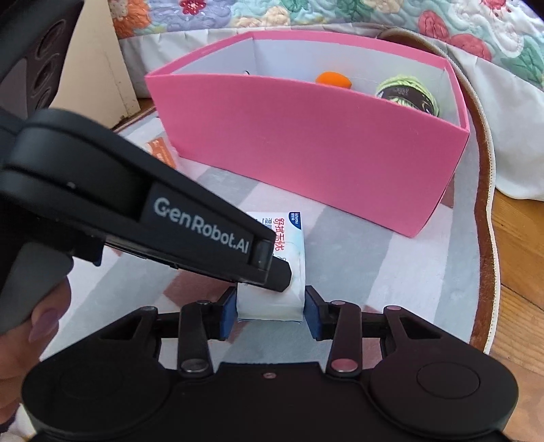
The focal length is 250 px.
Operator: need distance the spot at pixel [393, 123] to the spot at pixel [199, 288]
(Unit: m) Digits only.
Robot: 0.173
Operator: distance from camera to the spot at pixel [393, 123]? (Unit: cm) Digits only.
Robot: 12.7
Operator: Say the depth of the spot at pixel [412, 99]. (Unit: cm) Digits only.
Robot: 18.8
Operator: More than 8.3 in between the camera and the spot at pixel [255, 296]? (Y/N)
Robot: N
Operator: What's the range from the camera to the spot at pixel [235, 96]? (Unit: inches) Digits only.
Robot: 6.8
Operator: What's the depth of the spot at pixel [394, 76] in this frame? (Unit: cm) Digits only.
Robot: 24.8
